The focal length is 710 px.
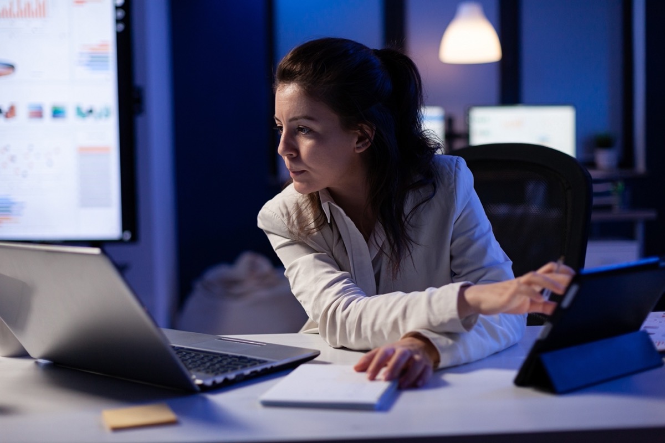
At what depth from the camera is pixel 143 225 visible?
3012mm

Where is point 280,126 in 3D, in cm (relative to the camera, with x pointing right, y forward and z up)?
(-9, 127, 17)

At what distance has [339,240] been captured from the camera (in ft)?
4.26

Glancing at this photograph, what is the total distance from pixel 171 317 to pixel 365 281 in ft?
9.04

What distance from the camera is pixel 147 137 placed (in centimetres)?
304

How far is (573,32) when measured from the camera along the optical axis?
427cm

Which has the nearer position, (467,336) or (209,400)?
(209,400)

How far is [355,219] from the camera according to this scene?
1.38 meters

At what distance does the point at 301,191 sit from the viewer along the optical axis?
1256mm

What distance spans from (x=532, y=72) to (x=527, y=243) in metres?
3.01

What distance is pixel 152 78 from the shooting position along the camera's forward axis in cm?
318

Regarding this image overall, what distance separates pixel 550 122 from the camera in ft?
12.8

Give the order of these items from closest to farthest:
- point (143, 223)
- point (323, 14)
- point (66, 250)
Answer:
point (66, 250) → point (143, 223) → point (323, 14)

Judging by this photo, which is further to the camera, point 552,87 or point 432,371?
point 552,87

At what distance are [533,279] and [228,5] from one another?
3.57 m

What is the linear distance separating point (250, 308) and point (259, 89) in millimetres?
1356

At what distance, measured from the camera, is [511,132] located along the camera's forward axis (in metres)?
3.93

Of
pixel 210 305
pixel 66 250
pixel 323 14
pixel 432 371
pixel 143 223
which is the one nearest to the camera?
pixel 66 250

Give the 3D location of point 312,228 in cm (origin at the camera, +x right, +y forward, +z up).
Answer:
(-4, 128, -1)

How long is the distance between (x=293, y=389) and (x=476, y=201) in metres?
0.64

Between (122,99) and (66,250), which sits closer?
(66,250)

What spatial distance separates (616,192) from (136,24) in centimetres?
235

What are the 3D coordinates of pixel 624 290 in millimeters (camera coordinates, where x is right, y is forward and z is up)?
(337, 824, -80)
